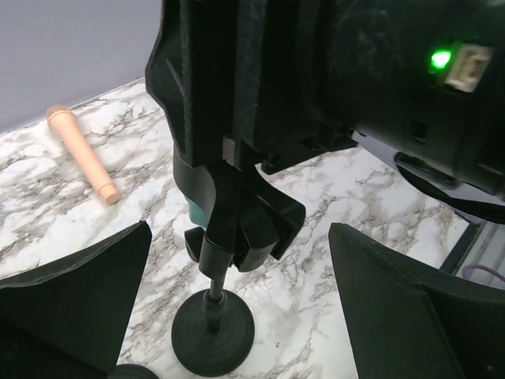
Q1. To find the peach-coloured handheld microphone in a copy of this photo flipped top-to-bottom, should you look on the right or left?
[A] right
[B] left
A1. [B]

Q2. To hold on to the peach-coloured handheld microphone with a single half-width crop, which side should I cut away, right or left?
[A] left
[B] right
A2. [B]

